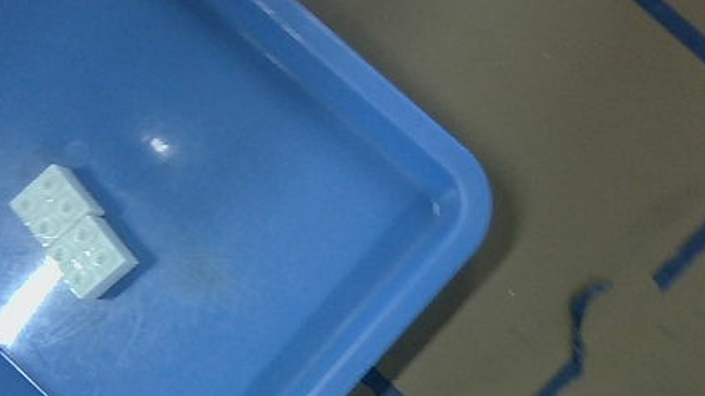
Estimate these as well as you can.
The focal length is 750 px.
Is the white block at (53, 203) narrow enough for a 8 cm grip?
Yes
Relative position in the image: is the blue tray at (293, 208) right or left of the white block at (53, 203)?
Right
